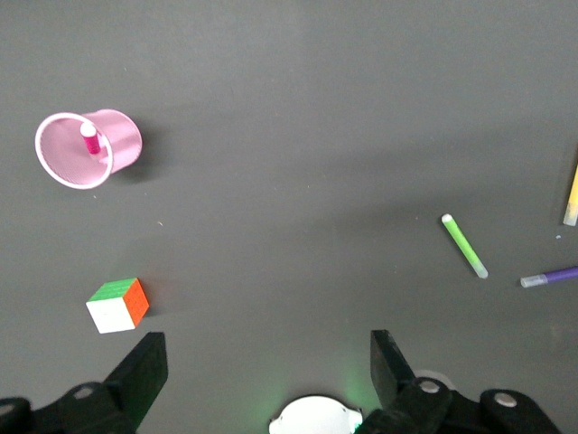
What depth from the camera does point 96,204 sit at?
0.536 meters

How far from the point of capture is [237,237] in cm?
55.3

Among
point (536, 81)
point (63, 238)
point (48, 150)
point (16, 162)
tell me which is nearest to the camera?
point (48, 150)

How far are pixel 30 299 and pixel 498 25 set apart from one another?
828 millimetres

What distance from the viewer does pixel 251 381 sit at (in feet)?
2.184

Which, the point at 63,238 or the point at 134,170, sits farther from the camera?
the point at 63,238

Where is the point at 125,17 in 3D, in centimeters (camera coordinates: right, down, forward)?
(-21.2, -25.8, 44.1)

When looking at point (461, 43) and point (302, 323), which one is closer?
point (461, 43)

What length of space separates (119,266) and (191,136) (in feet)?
0.833

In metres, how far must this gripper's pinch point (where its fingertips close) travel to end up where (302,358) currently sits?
0.516

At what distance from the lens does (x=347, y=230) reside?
546 mm

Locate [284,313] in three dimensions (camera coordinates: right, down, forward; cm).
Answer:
(-1.2, 16.0, 60.6)

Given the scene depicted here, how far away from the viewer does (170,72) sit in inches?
18.31

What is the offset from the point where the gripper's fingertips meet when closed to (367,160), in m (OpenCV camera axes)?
(0.119, -0.149, 0.341)

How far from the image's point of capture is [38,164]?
1.683ft

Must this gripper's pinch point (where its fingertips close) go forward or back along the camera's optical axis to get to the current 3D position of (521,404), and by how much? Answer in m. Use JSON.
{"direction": "back", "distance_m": 0.071}

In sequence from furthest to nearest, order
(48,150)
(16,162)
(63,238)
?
(63,238) > (16,162) > (48,150)

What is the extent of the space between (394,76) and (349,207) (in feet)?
0.629

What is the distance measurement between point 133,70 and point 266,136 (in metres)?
0.197

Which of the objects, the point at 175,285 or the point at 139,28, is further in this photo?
the point at 175,285

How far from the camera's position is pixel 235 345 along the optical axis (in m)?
0.635

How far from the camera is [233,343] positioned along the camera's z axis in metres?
0.632

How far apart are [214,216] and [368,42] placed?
0.325m

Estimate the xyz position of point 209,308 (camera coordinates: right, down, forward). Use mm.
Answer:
(-142, 152, 605)

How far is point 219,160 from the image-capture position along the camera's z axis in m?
0.508

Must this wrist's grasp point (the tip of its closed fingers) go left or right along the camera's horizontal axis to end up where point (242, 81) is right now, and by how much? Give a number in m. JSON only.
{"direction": "left", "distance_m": 0.056}

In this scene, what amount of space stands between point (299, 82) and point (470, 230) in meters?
0.344
